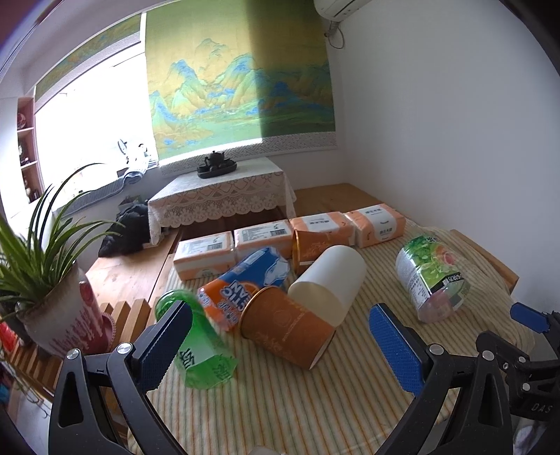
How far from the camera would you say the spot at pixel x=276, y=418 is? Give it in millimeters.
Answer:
Roughly 157 millimeters.
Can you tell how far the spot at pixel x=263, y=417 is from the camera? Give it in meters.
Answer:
I'd estimate 0.158 meters.
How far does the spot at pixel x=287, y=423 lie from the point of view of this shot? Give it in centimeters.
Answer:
Around 15.1 centimeters.
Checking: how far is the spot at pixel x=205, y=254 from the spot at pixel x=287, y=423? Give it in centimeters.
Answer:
It comes to 29.3 centimeters.
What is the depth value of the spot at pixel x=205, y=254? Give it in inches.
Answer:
Maybe 14.2 inches.
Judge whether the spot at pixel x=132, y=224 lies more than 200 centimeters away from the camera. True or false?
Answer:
False.
